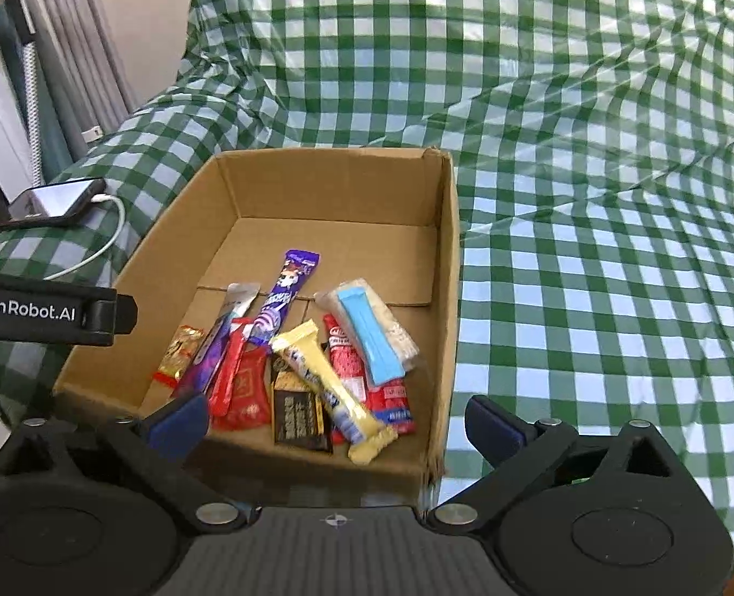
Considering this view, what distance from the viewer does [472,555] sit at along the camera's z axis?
1.87 inches

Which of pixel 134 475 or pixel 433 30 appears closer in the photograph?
pixel 134 475

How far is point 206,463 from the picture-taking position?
0.774 feet

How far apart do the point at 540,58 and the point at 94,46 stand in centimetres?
99.1

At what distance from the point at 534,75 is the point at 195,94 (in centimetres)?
53.6

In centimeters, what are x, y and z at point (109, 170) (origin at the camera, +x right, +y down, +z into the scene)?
(-31.1, -15.9, 40.6)

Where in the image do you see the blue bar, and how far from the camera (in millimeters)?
[371, 337], 317 millimeters

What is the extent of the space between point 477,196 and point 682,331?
33.2 centimetres

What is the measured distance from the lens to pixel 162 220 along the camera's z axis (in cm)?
35.9

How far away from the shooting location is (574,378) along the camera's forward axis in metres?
0.345

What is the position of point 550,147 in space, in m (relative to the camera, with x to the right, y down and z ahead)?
(0.284, -0.229, 0.547)

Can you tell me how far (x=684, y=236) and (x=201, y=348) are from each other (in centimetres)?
64.8

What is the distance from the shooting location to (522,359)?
368 mm

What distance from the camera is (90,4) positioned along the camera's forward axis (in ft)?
2.069

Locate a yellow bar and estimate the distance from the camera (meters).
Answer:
(331, 388), 0.285 meters

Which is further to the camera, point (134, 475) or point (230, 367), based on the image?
point (230, 367)

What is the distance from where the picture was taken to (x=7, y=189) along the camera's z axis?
74.5 cm

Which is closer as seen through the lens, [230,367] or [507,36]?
[230,367]

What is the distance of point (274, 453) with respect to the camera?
201 mm
